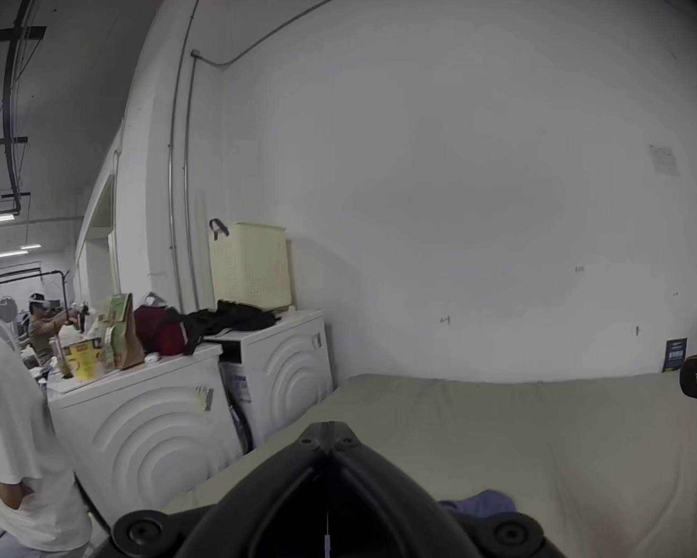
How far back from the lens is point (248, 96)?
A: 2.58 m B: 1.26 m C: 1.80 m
C
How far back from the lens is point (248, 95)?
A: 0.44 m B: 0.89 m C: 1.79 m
C
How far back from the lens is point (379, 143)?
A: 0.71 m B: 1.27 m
B
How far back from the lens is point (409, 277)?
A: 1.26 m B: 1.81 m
A
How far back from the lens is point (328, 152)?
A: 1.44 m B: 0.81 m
A
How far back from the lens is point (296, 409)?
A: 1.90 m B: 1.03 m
B
